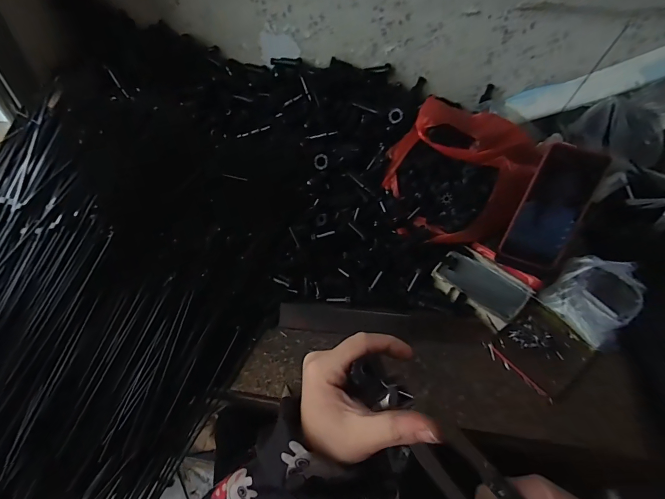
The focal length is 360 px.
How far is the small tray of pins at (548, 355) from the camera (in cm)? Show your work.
Edges: (508, 324), (573, 381)
Real size ≈ 12.3 cm
Apparent size = sqrt((573 - 508)^2 + (381 - 324)^2) = 86 px
Distance = focal length * real size / apparent size = 360 * 12.3 / 86 = 51.5 cm
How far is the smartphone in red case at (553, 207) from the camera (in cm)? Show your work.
Edges: (583, 148), (522, 269)
Real size ≈ 18.9 cm
Apparent size = sqrt((583 - 522)^2 + (269 - 148)^2) = 136 px
Distance = focal length * real size / apparent size = 360 * 18.9 / 136 = 50.0 cm
